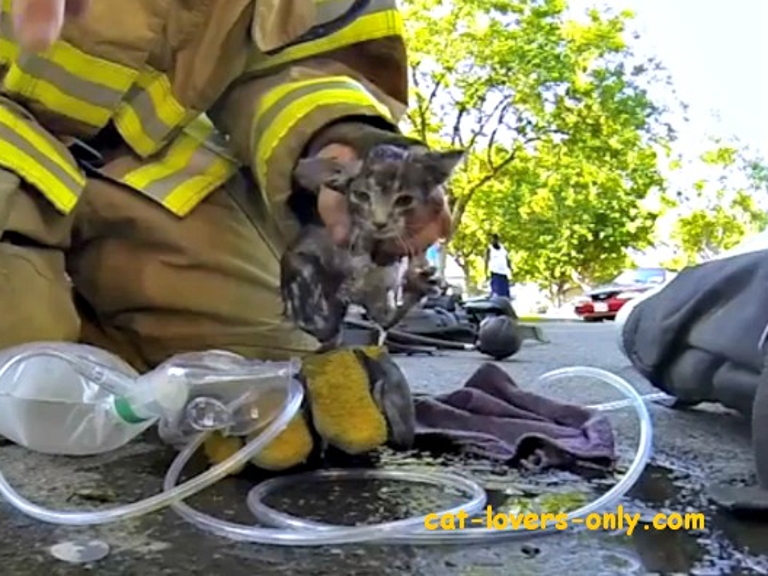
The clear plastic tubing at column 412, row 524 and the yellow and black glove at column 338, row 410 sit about 15.9 cm from each other.
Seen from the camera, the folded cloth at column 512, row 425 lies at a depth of 116.8 cm.
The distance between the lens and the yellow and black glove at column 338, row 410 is 108.0 cm.
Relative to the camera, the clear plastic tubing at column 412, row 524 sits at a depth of 93.8 cm.
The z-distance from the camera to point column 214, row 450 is 108.5 cm.
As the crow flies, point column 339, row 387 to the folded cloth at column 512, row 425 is 16.8 cm.
